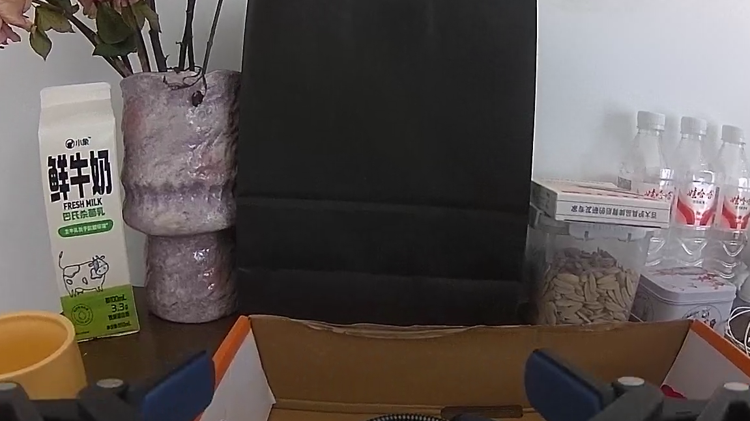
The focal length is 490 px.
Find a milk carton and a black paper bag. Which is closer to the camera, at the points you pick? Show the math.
Milk carton: pixel (78, 126), depth ≈ 35.4 cm
Black paper bag: pixel (386, 97), depth ≈ 39.2 cm
Compare the depths: 35.4 < 39.2
Answer: milk carton
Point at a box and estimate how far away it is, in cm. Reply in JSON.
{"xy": [668, 293], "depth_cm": 39.2}
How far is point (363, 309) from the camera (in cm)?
42.8
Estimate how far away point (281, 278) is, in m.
0.429
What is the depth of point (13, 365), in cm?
25.5
